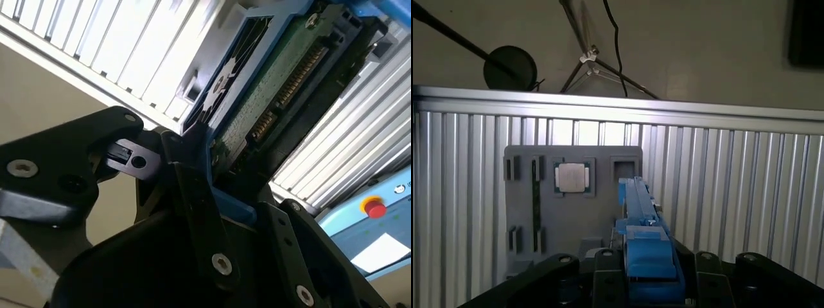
Question: Give me the range from the camera to pixel (798, 218). Measure in inches. Just the number.
Answer: 15.8

Question: What's the straight distance from pixel (779, 277) over to the small chip seen at (572, 177)? Measure in inches. Just the number.
Answer: 11.9

Question: Need depth of pixel (670, 51) from the camera. Measure in inches. Just the number.
Answer: 46.5

Question: Determine the distance from pixel (670, 51) to pixel (794, 35). Measure in inches. Just the number.
Answer: 23.6

